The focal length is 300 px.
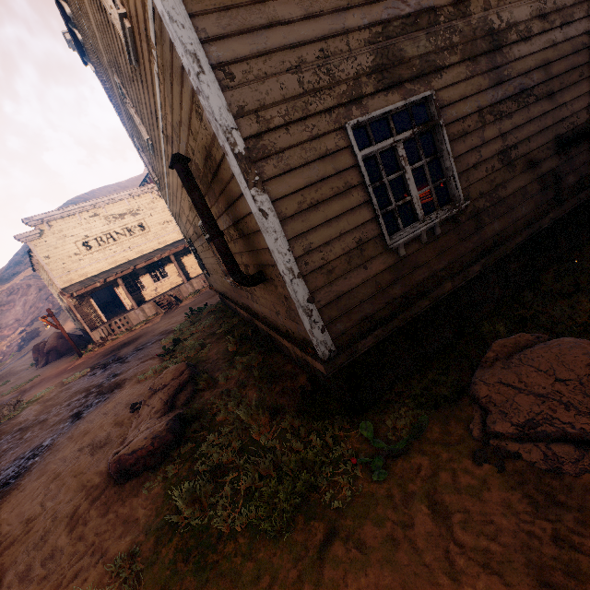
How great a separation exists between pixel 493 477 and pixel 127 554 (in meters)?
4.07

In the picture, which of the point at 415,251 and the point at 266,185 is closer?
the point at 266,185

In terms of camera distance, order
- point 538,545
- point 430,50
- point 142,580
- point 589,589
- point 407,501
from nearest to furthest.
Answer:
point 589,589
point 538,545
point 407,501
point 142,580
point 430,50

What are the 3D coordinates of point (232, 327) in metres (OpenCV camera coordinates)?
(-2.09, 1.10, 9.89)

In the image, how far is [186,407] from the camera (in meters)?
6.13

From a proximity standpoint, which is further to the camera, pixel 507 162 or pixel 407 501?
pixel 507 162

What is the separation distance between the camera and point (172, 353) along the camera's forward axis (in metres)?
10.1

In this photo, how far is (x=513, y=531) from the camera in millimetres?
2211

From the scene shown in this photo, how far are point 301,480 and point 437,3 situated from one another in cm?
587

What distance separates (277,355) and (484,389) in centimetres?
420

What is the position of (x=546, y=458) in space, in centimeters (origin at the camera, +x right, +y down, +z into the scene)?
(213, 139, 250)

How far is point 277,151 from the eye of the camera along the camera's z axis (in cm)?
304

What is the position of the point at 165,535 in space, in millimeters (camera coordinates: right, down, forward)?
(-1525, 2827, 3473)

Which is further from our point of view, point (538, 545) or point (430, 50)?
point (430, 50)

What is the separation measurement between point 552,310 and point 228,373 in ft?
19.7

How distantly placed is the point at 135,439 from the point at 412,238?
5601 millimetres

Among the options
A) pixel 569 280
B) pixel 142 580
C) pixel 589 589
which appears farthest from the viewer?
pixel 569 280

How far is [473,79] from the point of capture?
395 cm

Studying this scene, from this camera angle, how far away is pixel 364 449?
3395 mm

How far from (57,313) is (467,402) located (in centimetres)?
5041

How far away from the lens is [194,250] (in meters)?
11.6

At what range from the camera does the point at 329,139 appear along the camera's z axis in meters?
3.25

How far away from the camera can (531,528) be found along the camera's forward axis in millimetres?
2168
